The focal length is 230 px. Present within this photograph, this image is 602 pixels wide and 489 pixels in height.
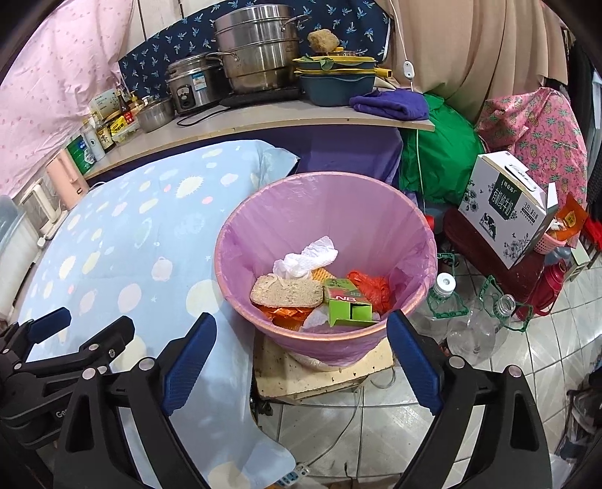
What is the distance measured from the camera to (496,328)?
1.866ft

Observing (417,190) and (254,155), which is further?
(417,190)

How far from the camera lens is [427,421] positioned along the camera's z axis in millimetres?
624

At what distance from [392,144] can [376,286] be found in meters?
0.48

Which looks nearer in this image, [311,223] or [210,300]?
[210,300]

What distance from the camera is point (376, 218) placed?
0.32 m

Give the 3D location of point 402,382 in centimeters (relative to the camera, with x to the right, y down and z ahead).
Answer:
(39.0, 50.6, 75.1)

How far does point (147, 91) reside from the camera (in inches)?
34.95

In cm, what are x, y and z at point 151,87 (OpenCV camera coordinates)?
(-87.6, -95.8, 87.7)

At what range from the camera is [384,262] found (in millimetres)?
334

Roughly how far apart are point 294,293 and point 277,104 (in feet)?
2.02

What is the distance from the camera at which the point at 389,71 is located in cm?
56.8

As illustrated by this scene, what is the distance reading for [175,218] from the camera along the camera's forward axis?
0.34 metres

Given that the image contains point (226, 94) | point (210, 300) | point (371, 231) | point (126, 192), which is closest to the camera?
point (210, 300)

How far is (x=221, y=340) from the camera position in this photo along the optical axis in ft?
0.70

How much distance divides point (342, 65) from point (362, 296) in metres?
0.54

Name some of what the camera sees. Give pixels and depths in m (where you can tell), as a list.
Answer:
- cardboard slab (324, 376): 0.380 m
- pink-lined trash bin (263, 211): 0.323 m
- green carton (348, 307): 0.196 m
- white tissue (307, 258): 0.359 m
- brown sponge-like slab (288, 292): 0.323 m
- white milk box (506, 209)

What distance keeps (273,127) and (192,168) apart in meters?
0.22
